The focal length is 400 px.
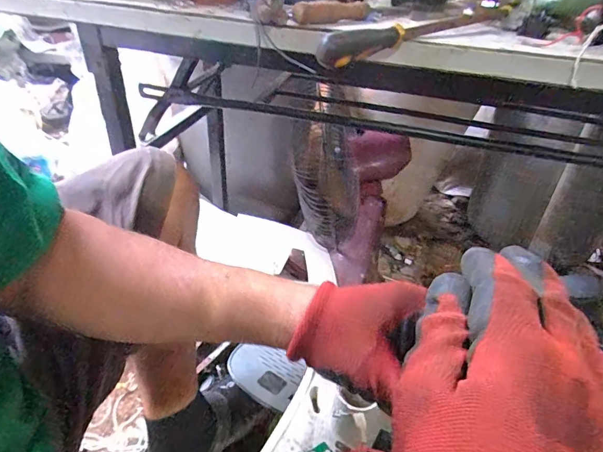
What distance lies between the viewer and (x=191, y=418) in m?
0.639

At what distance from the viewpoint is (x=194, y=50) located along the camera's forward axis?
532 mm

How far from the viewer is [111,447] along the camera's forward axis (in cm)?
76.9

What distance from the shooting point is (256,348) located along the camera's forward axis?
2.540 ft

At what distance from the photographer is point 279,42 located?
46.1 centimetres

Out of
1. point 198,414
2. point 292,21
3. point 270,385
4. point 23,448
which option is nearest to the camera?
point 23,448

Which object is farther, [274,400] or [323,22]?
[274,400]

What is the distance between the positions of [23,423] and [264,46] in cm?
42.2

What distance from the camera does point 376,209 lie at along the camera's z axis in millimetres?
1014

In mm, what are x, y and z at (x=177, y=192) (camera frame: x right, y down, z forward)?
(-161, -43, 526)

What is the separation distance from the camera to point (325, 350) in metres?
0.269

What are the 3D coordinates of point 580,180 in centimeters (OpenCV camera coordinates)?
(73.9, -11.9, 106.4)

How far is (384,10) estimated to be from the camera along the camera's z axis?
0.537 metres

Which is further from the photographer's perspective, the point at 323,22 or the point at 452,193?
the point at 452,193

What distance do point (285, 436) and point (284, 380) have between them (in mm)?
286

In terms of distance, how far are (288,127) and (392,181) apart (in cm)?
36.9

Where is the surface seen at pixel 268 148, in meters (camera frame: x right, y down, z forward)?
(-0.092, -0.216, 1.115)

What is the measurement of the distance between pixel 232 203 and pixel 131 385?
1.905 ft

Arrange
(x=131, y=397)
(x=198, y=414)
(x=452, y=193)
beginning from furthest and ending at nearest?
(x=452, y=193) > (x=131, y=397) > (x=198, y=414)

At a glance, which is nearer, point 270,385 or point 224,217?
point 270,385

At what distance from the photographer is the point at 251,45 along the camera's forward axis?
47.7cm

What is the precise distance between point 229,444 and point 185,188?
421 millimetres

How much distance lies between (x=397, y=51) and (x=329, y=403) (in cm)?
40.4
